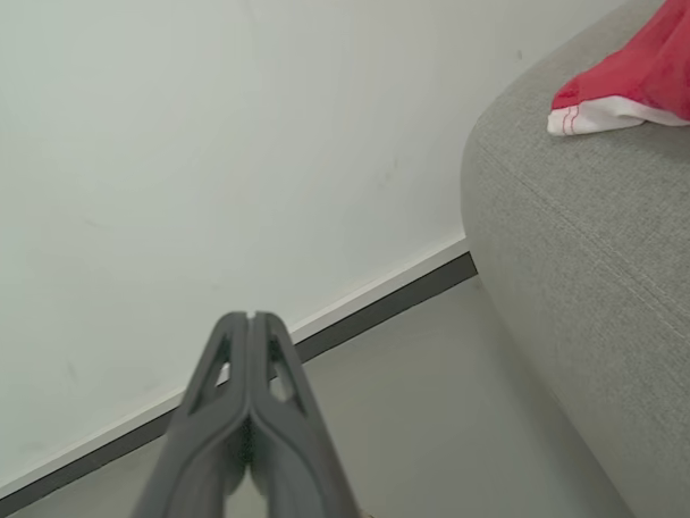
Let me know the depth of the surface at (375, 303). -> about 82.6 centimeters
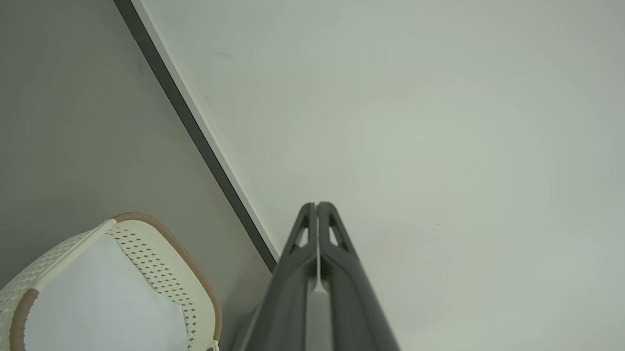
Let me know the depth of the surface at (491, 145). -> about 65.9 centimeters
